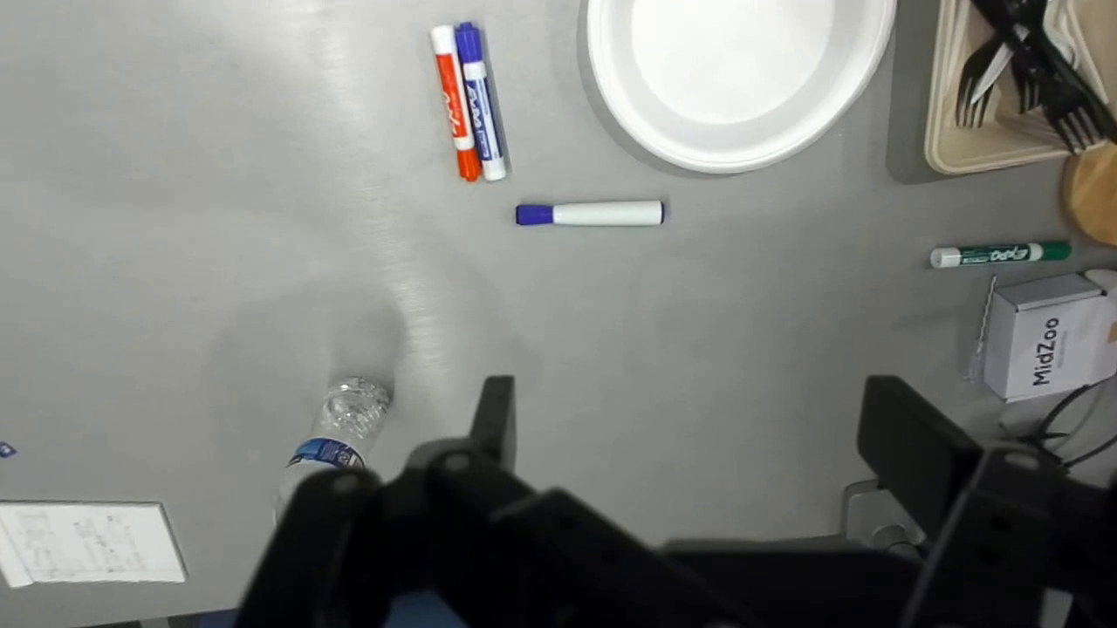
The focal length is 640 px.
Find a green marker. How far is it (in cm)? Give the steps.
Position in the image: (999, 255)
Endpoints: (929, 258), (1072, 249)
Size in pixels = sqrt((1072 - 929)^2 + (258 - 249)^2) = 143 px
Physical size: about 12.8 cm
Distance from the camera = focal length * physical size / size in pixels = 640 * 12.8 / 143 = 57.3 cm
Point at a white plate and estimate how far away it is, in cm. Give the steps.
Position in the image: (742, 52)
Endpoints: (596, 87), (864, 87)
Size in pixels = 864 - 596 = 268 px
Physical size: about 20.7 cm
Distance from the camera = focal length * physical size / size in pixels = 640 * 20.7 / 268 = 49.4 cm
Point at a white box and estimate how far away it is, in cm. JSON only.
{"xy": [1051, 340], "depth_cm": 61.1}
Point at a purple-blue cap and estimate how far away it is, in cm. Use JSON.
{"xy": [536, 215], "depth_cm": 54.7}
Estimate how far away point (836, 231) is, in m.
0.58
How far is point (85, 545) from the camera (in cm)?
75.1
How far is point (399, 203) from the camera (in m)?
0.56
